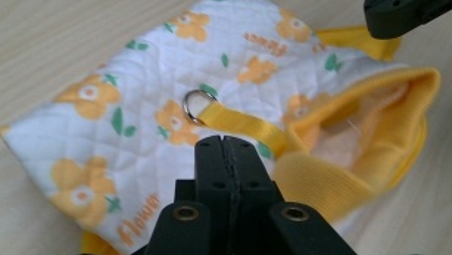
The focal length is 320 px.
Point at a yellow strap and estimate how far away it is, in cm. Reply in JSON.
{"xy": [221, 118], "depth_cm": 19.0}
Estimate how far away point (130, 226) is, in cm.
13.9
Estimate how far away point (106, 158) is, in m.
0.152
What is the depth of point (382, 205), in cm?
20.6
